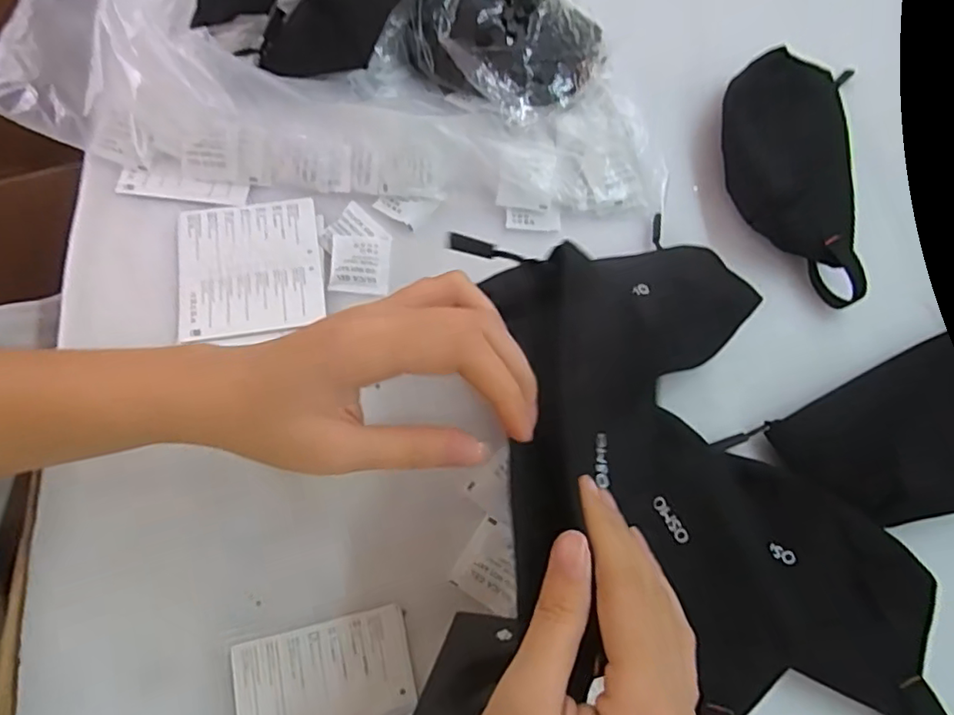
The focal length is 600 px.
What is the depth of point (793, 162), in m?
0.416
